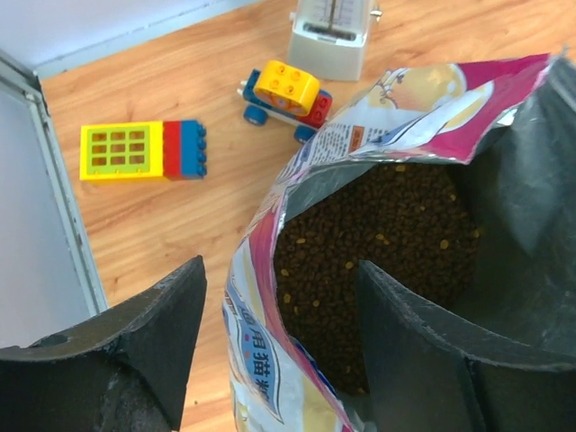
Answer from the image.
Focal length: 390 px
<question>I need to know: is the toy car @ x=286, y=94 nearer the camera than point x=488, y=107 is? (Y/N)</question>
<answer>N</answer>
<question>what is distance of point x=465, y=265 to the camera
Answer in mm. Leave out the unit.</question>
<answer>356</answer>
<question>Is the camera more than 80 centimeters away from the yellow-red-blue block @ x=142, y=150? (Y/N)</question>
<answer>N</answer>
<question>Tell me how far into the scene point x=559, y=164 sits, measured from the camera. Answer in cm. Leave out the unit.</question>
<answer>21</answer>
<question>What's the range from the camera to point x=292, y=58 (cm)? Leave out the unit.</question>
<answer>47</answer>
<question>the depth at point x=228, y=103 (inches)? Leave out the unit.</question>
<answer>19</answer>
